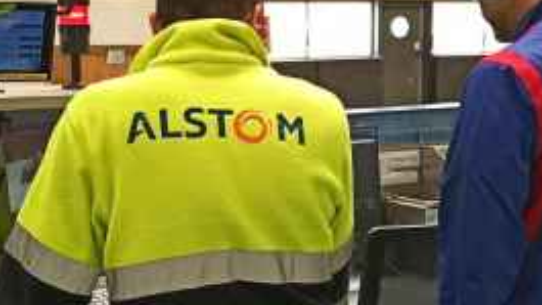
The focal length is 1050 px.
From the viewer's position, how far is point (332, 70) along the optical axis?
7227 mm

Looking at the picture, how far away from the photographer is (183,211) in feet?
4.70

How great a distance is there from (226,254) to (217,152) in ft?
0.47

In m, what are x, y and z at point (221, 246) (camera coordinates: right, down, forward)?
(-0.07, 0.13, 1.46)

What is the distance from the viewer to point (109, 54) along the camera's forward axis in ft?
21.5

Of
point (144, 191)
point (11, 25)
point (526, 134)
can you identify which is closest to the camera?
point (144, 191)

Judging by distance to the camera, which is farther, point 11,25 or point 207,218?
point 11,25

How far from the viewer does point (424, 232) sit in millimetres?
2276

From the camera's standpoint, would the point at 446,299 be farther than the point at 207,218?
Yes

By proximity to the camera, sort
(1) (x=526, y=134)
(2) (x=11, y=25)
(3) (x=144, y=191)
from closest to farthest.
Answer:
(3) (x=144, y=191), (1) (x=526, y=134), (2) (x=11, y=25)

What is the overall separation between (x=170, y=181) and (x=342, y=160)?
1.02 feet

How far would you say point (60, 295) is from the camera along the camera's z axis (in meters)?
1.47

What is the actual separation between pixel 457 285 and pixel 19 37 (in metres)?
1.04

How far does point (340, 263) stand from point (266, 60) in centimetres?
34

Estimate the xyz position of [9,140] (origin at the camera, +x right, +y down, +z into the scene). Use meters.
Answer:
(-0.56, -0.03, 2.20)

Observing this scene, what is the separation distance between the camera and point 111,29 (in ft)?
22.5

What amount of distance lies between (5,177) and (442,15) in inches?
275

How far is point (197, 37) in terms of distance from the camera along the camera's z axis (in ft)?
4.94

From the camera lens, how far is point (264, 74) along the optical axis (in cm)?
157

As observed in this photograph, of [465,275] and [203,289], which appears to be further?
[465,275]

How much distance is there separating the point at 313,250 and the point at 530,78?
49cm

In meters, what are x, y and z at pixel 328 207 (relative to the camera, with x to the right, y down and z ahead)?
(0.08, 0.08, 1.59)

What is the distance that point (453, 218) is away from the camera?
184 cm
